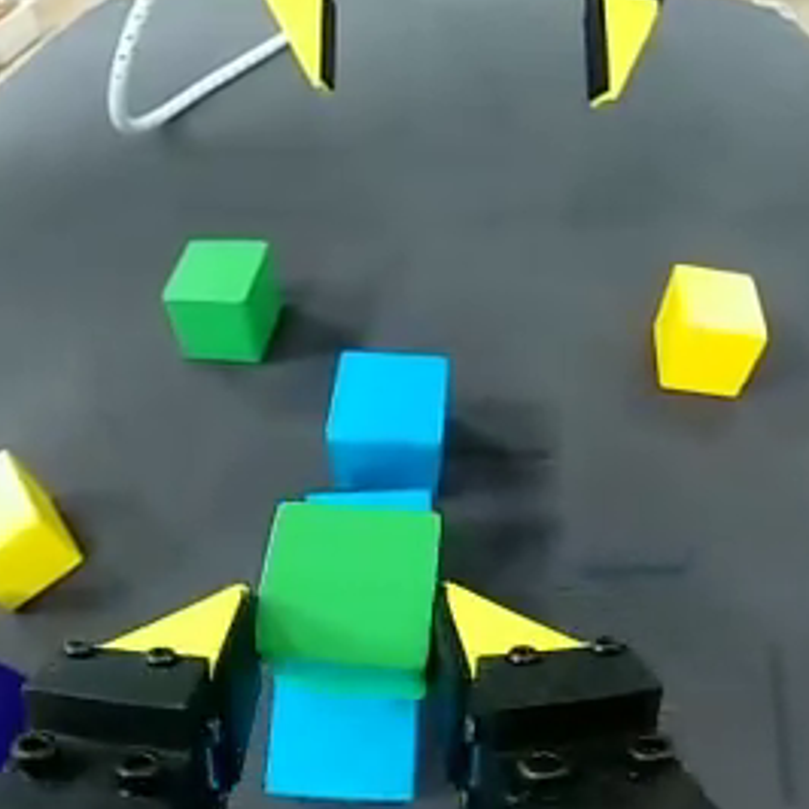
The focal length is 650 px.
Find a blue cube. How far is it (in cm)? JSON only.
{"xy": [390, 396], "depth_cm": 17.0}
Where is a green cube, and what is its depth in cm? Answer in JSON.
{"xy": [220, 293], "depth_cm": 20.2}
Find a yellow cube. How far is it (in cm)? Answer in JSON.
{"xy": [4, 536], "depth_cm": 14.9}
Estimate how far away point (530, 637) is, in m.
0.09
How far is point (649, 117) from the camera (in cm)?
31.3
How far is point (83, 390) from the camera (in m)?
0.22
